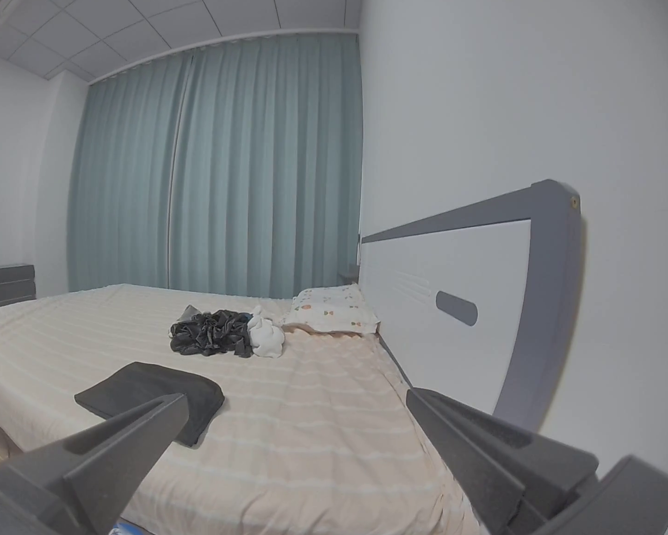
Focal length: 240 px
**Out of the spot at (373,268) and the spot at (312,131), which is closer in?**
the spot at (373,268)

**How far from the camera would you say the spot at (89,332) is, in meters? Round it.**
0.6 meters

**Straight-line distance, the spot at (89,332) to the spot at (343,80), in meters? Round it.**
2.5 meters

